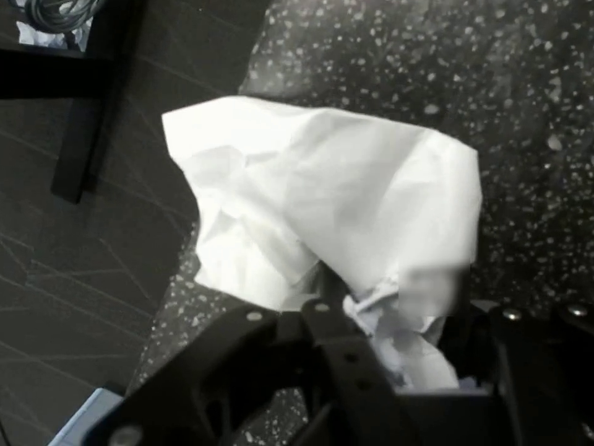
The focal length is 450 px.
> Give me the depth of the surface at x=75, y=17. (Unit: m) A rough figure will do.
Somewhere near 0.86m.
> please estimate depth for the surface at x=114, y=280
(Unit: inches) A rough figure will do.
I'd estimate 48in.
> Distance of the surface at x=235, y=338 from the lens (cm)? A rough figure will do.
The surface at x=235, y=338 sits about 11cm away.
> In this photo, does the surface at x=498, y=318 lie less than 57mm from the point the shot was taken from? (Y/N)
N
